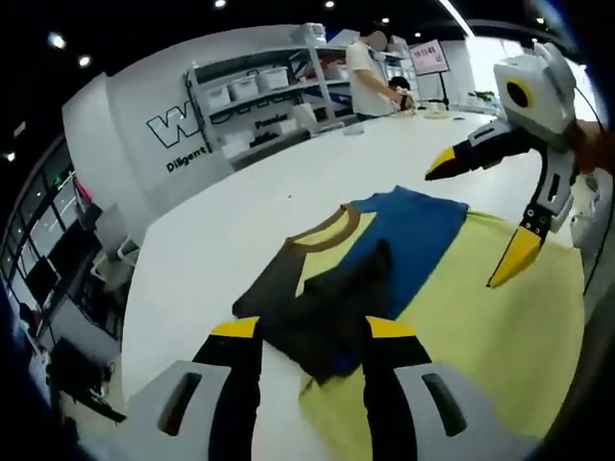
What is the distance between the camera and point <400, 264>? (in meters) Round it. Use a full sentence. The depth of point <400, 264> is 0.22 meters.
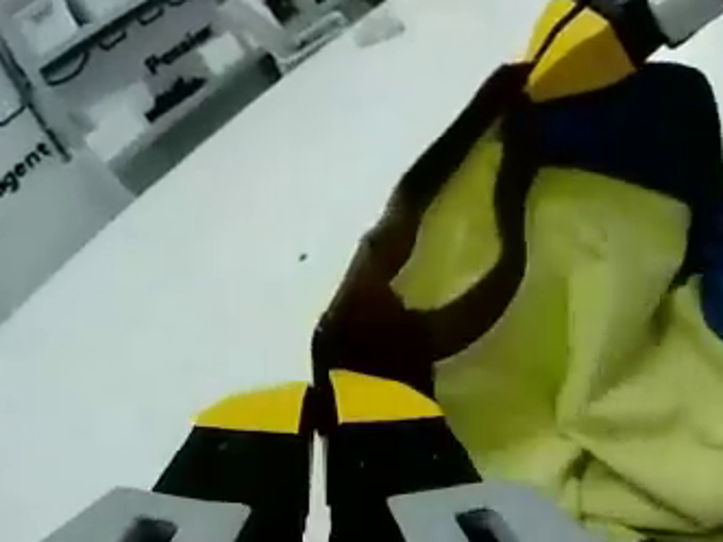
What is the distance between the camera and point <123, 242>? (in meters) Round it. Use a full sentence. The depth of point <123, 242> is 0.71 meters.
